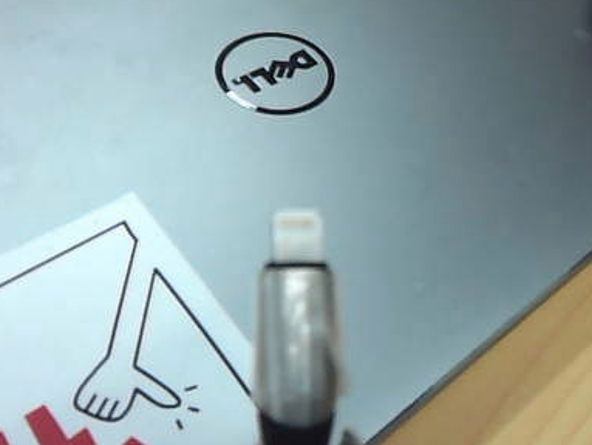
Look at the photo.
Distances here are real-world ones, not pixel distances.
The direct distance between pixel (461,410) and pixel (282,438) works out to 12.1 cm.
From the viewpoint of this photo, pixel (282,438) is 8.8 cm away.
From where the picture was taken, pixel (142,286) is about 19.0 cm away.
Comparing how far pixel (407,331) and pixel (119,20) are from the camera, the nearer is pixel (407,331).
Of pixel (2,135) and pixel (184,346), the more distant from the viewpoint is pixel (2,135).
